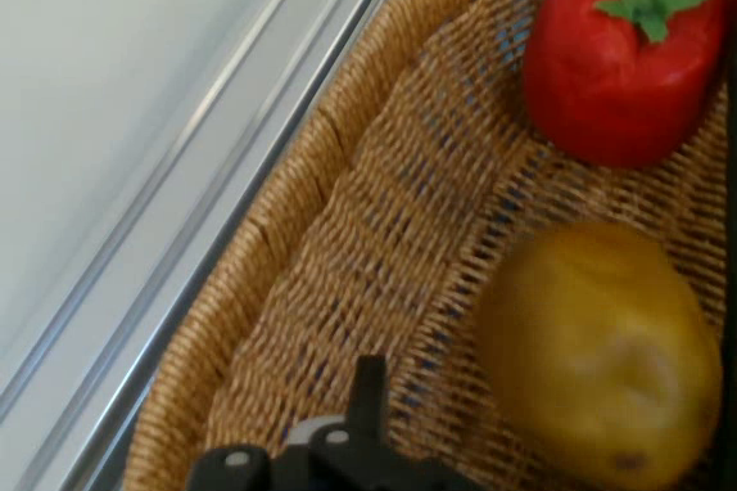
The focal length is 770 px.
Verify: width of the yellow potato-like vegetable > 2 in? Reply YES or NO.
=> YES.
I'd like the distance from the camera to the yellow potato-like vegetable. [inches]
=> 8.1 in.
